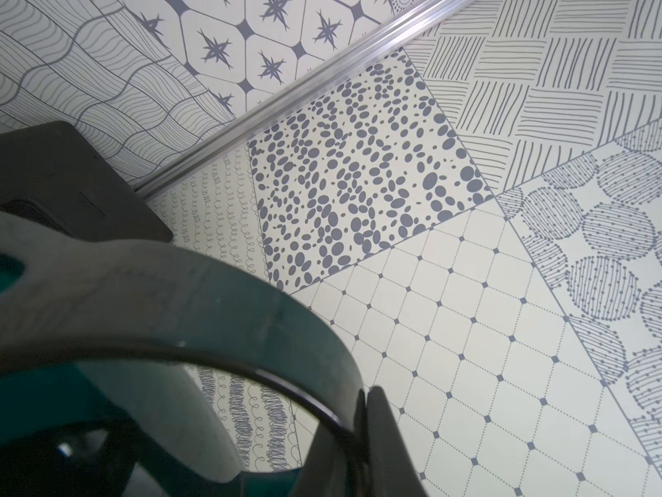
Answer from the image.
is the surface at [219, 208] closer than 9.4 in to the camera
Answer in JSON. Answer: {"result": false}
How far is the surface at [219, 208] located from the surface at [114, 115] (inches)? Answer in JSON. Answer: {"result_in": 8.5}
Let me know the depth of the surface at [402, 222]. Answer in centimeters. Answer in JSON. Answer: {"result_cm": 38.1}
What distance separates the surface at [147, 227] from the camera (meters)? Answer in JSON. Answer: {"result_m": 0.530}
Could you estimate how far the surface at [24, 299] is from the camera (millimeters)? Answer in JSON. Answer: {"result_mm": 56}
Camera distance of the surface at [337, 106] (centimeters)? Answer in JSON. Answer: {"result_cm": 50.2}
